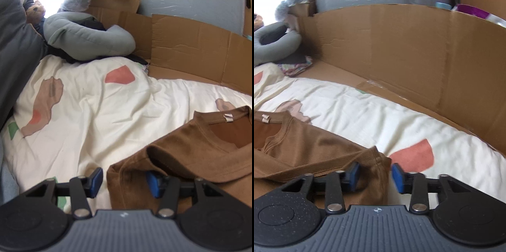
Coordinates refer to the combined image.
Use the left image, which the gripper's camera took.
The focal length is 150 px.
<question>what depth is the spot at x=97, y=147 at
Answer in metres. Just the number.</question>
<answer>0.211</answer>
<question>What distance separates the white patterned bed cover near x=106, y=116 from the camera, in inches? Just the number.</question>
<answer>10.0</answer>
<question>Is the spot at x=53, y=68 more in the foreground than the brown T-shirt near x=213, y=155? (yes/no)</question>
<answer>no</answer>
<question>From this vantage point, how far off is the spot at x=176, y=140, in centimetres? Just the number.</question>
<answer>21.6</answer>
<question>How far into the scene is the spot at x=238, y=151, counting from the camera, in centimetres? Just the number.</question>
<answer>20.1</answer>
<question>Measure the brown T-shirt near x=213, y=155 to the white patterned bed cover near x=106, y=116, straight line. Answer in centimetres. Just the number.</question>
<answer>19.7</answer>
